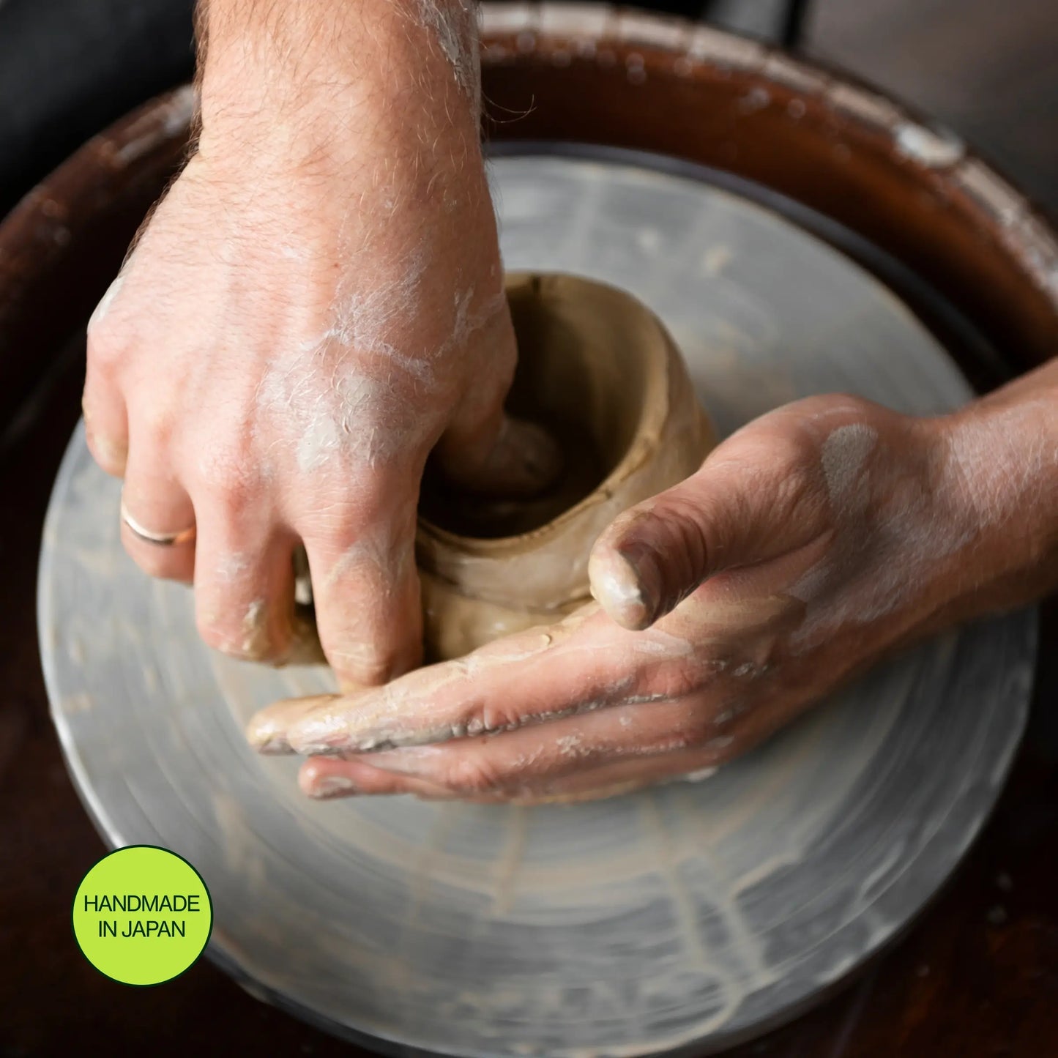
The clay cylinder: how long?
Answer:
I'd say 11.8 centimetres.
Give an estimate of the overall length of the ring on finger near (154, 534).
Answer:
It's about 1.9 centimetres long.
What's the depth of the clay cylinder in this frame?
Answer:
Close to 50.9 centimetres.
The clay rim width?
Answer:
The clay rim: about 8.1 centimetres.
